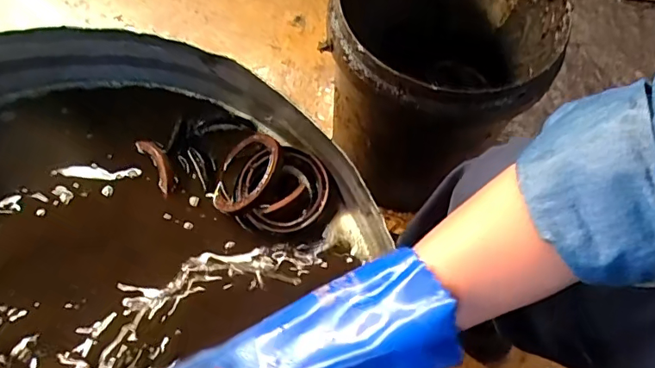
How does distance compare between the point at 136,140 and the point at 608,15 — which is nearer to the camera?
the point at 136,140

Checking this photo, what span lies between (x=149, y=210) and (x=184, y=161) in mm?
63

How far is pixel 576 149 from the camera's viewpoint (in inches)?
11.16

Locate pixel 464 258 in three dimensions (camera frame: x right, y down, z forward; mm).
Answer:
(80, 43, 295)

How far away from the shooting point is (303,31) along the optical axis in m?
0.952

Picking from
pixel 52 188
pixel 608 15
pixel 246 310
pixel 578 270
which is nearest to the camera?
pixel 578 270

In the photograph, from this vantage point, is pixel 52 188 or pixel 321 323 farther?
pixel 52 188

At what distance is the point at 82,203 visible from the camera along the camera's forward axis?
0.500 metres

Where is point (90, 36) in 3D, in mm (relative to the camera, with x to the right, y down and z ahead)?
(-238, -147, 506)

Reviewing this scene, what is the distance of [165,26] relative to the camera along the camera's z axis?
1.023m

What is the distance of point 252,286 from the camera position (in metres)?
0.463

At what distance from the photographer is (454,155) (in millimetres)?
665

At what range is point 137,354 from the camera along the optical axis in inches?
17.21

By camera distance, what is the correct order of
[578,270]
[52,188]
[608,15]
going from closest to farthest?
1. [578,270]
2. [52,188]
3. [608,15]

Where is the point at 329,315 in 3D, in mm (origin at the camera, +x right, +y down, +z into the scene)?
(1, 79, 303)

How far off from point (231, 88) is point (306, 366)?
32.4 centimetres

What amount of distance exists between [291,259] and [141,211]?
6.21 inches

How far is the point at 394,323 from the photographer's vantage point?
0.284 metres

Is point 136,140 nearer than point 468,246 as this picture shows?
No

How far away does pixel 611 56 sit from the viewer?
36.90 inches

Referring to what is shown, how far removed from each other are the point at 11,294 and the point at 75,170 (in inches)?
5.07

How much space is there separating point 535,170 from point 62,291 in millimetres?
415

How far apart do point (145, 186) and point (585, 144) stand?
398mm
